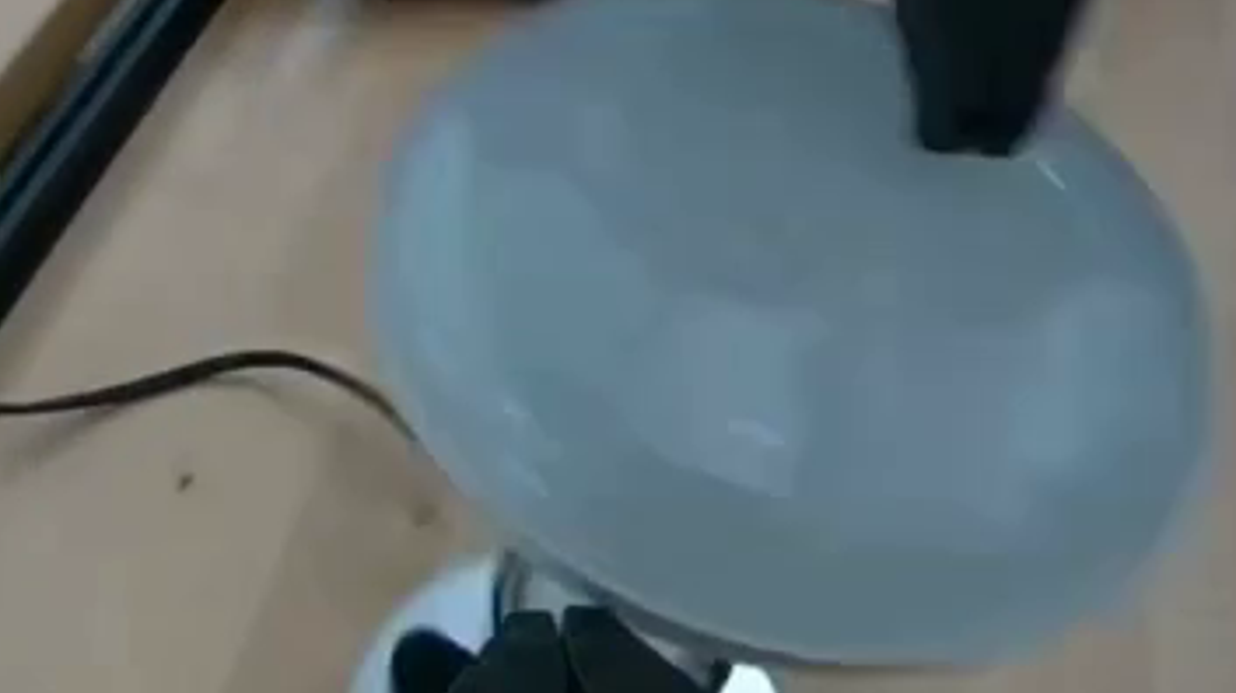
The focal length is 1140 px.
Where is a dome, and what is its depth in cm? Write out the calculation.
Location: (800, 351)
Edge pixels: (421, 119), (1156, 541)
Apparent size = sqrt((1156 - 421)**2 + (541 - 119)**2) = 848 px
Physical size ~ 8.4 cm
Depth = focal length * physical size / apparent size = 1140 * 8.4 / 848 = 11.3 cm
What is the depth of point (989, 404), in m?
0.11
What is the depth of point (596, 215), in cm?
11.7
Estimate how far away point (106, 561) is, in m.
0.31
